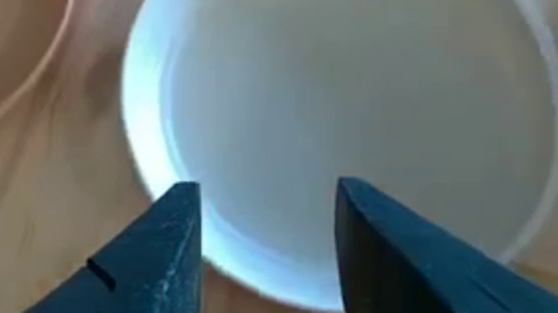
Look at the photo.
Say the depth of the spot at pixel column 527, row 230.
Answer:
12.1 inches
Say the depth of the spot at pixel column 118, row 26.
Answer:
12.6 inches
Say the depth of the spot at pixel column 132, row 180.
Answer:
11.8 inches
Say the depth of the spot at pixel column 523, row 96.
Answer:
13.1 inches
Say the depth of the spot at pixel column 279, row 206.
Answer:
12.0 inches
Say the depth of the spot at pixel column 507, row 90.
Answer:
13.2 inches
